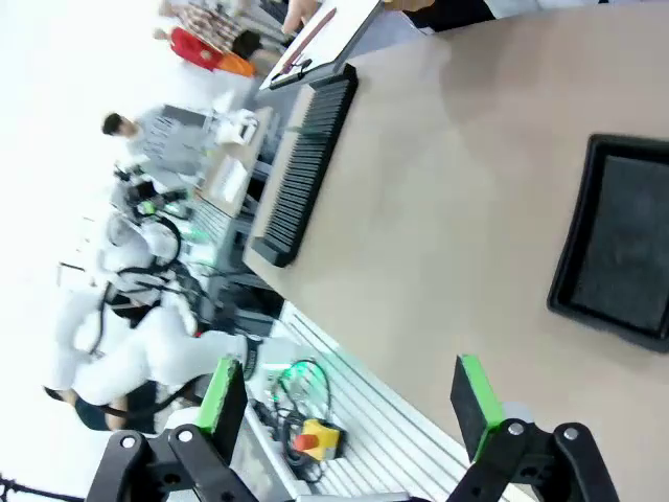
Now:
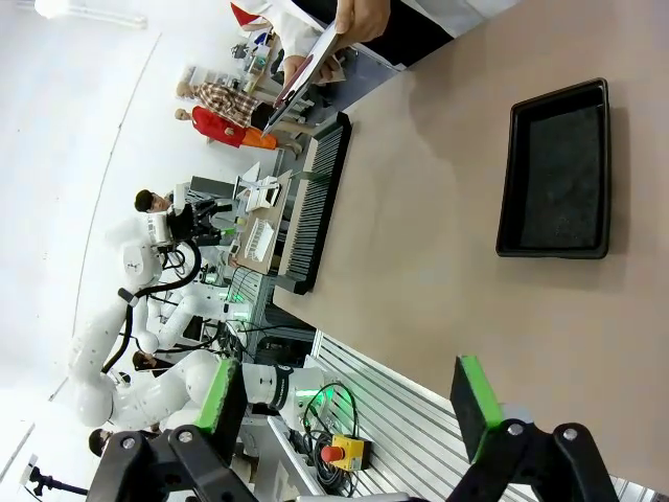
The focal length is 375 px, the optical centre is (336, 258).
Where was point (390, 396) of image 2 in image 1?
[370, 389]
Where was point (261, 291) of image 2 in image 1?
[227, 234]
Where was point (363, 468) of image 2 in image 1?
[335, 457]
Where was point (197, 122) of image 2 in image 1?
[174, 44]
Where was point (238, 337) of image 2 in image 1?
[199, 280]
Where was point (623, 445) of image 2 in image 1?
out of view
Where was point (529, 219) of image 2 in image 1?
[587, 274]
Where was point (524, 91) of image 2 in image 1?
[600, 113]
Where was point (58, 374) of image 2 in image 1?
[13, 303]
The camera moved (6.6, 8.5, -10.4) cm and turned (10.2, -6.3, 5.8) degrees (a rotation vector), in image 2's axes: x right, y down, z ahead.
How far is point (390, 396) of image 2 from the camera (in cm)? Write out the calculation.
In image 1: (370, 389)
Lens distortion: too large to triangulate
Depth ≈ 78.3 cm
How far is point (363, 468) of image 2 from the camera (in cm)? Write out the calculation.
In image 1: (335, 457)
Lens distortion: too large to triangulate
Depth ≈ 79.1 cm
